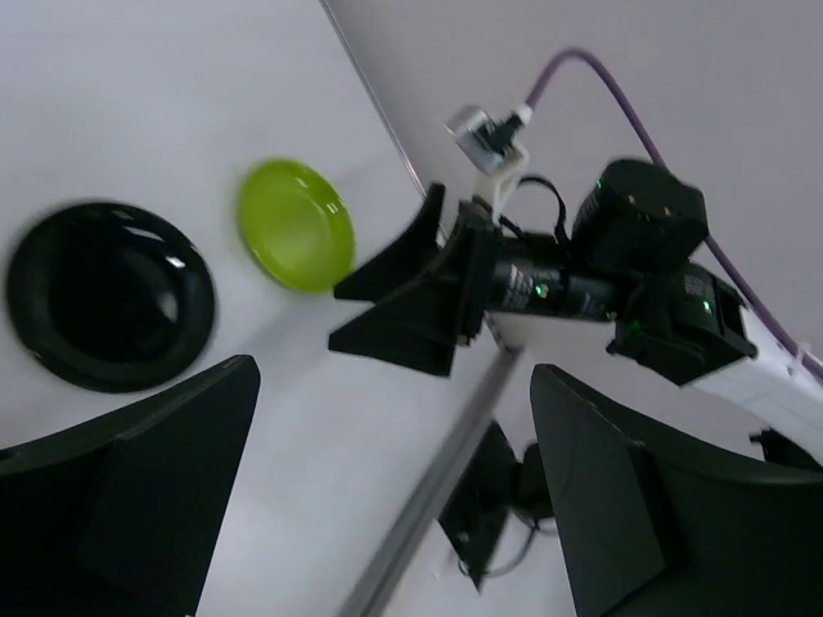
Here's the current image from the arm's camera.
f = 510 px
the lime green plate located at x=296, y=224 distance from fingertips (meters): 0.432
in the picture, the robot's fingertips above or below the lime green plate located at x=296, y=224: below
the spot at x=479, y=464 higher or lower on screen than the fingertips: lower
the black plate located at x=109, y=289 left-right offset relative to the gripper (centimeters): 22.4 left
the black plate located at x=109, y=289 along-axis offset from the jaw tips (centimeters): 17.1
